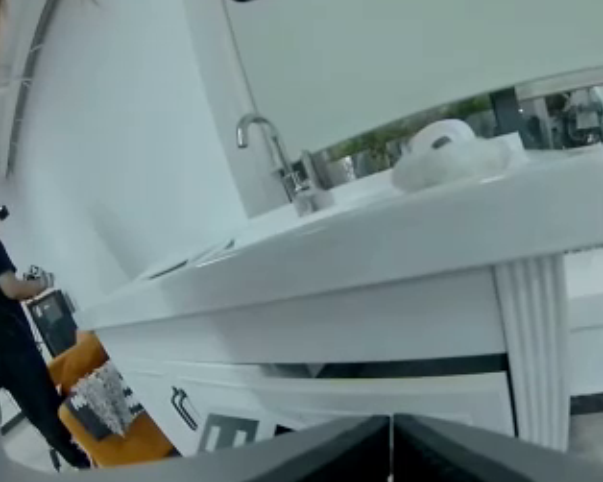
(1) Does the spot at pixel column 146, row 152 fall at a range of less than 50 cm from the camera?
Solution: no
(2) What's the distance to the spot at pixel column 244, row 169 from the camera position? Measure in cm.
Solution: 97.9 cm
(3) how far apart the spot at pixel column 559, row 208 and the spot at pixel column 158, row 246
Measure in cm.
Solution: 143.4 cm
